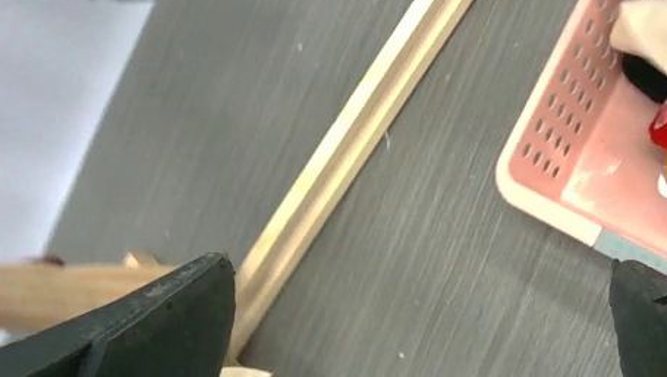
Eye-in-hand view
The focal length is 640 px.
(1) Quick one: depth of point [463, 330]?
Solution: Depth: 40.2 cm.
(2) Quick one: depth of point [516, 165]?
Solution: Depth: 32.3 cm.
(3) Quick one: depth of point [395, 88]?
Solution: Depth: 45.3 cm.
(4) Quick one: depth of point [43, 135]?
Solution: Depth: 67.2 cm.
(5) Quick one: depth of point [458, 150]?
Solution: Depth: 43.2 cm.
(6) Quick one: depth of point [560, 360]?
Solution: Depth: 36.0 cm.
